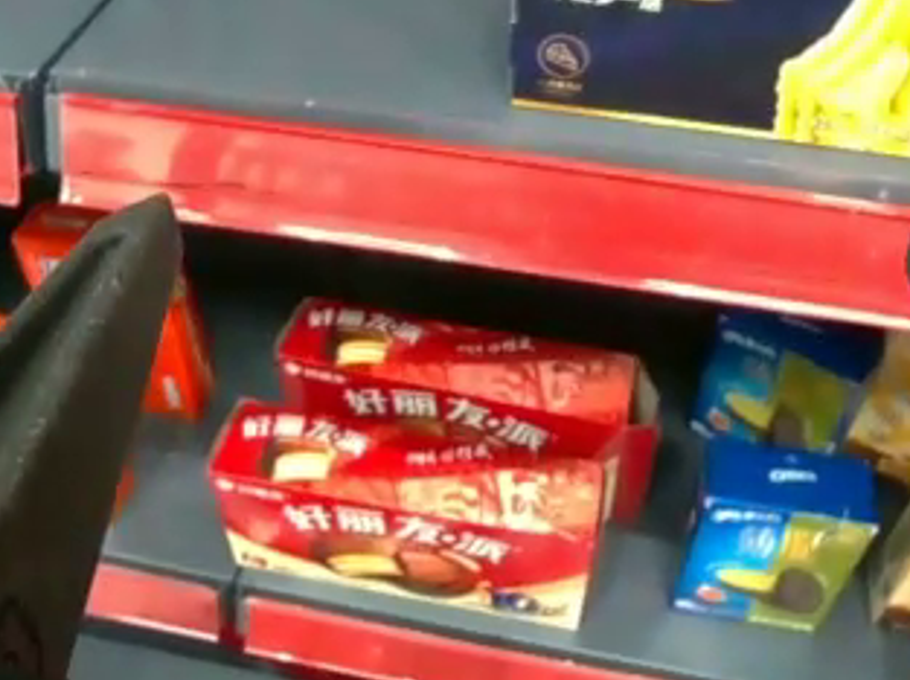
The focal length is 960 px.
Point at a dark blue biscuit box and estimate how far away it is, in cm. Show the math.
Pixel: (783, 539)
Opposite edges: (696, 522), (865, 550)
Size in pixels = √((865 − 696)² + (550 − 522)²) = 171 px
Actual size ≈ 8.3 cm
Depth = focal length × actual size / size in pixels = 960 × 8.3 / 171 = 46.6 cm
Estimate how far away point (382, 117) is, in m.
0.29
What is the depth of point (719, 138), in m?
0.28
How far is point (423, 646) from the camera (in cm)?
54.8
